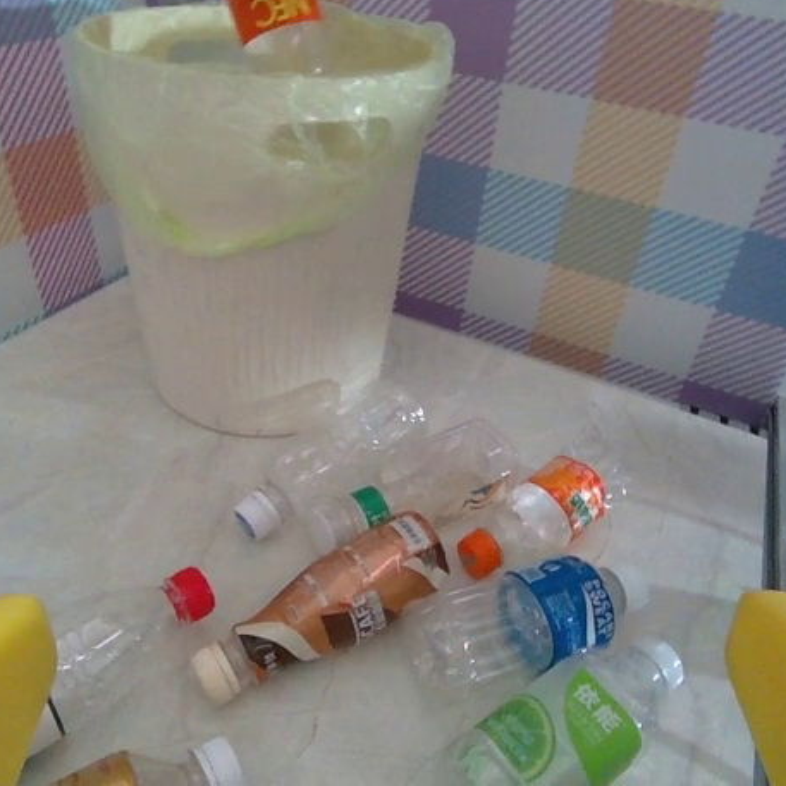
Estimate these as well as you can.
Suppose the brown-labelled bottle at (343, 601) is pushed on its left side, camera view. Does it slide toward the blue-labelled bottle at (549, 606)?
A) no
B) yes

B

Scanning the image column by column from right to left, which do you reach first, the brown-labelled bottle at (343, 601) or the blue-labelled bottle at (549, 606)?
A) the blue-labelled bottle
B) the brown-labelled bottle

A

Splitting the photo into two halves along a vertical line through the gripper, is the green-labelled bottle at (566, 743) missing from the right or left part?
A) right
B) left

B

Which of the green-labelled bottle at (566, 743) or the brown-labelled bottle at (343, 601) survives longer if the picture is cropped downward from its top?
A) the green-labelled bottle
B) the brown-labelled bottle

A

